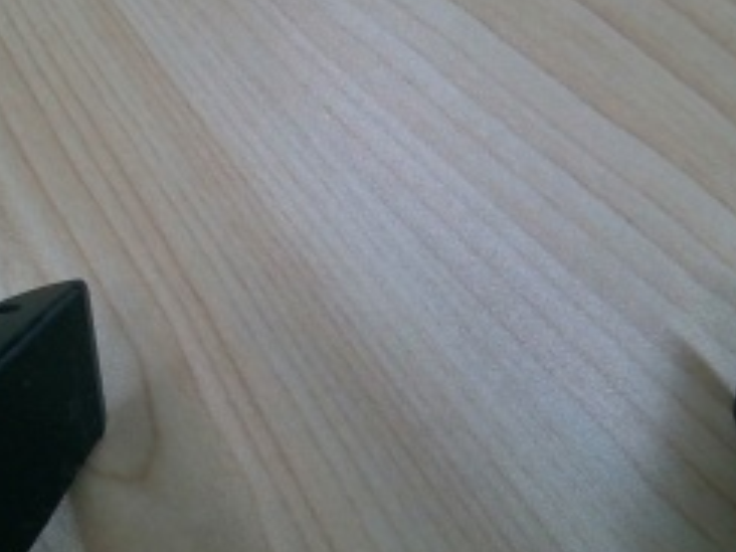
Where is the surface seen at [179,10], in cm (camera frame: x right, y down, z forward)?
(-3.8, -5.4, 13.0)

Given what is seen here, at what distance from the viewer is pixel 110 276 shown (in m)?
0.106

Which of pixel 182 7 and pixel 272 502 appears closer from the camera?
pixel 272 502

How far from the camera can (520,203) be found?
0.369 feet

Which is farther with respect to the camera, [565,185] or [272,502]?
[565,185]

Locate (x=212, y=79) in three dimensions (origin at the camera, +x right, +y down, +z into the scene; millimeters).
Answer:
(-30, -37, 123)

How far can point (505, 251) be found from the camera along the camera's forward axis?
0.356 ft

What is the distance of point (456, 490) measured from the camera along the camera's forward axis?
0.093 meters

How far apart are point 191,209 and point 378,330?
3.8 cm

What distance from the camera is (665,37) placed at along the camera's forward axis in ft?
0.423

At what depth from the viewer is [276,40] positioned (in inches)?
5.01

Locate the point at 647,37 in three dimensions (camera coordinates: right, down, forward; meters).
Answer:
(0.055, -0.047, 0.129)

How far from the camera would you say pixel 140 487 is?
0.303ft

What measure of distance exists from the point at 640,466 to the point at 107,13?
0.416 feet

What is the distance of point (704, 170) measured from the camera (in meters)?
0.116

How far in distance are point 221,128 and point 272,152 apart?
0.036 feet

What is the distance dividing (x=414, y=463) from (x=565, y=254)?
0.042m

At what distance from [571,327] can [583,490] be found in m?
0.024

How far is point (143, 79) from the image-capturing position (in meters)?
0.123

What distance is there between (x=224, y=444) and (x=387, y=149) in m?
0.057

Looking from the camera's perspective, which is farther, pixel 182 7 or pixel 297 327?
pixel 182 7
